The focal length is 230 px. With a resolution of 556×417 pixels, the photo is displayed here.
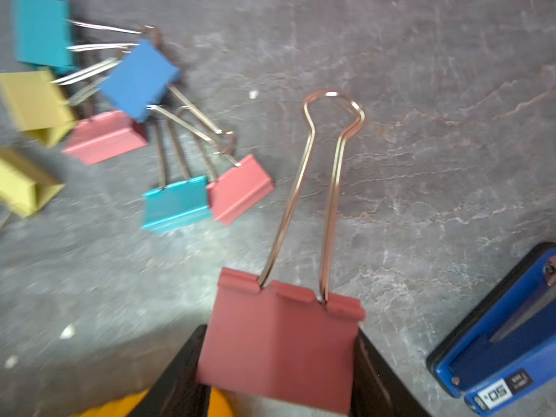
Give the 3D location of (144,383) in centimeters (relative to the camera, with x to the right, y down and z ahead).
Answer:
(-11.3, 13.7, 19.6)

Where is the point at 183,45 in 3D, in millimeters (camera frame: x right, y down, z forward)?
(-82, -133, 201)

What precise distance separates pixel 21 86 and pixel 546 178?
0.449m

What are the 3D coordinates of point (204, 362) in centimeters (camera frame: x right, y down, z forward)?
(-2.4, 4.7, 7.6)

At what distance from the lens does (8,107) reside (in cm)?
19.5

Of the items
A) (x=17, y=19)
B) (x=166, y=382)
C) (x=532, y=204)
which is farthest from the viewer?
(x=532, y=204)

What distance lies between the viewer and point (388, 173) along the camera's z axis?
208mm

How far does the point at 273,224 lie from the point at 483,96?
0.218 meters

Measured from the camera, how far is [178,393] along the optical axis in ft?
0.215

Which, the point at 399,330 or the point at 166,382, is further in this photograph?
the point at 399,330

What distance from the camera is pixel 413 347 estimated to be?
206 mm

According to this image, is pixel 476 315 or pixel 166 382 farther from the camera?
pixel 476 315

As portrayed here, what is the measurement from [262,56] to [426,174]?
0.175 m

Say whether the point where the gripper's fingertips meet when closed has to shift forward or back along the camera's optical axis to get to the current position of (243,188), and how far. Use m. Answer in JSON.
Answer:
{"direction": "forward", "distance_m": 0.090}

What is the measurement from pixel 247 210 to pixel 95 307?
14.9 centimetres

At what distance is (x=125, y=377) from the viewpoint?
19.5cm

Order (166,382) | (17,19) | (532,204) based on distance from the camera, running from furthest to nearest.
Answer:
(532,204) > (17,19) > (166,382)

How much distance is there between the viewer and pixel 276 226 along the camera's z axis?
20.3 cm

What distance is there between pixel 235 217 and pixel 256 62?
0.419 ft

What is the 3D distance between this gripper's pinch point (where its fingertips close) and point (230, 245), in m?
0.115

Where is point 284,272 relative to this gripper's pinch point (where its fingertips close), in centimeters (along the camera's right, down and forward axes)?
(0.6, 0.2, 10.7)

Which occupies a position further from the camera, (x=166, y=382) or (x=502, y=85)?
(x=502, y=85)

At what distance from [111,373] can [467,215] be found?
1.089 ft

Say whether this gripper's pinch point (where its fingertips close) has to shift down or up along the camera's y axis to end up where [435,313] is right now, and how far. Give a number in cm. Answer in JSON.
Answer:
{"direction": "down", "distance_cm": 3.6}

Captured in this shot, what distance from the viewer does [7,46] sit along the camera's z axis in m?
0.196

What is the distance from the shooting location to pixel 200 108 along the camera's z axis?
201 mm

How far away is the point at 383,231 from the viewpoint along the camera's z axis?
207 mm
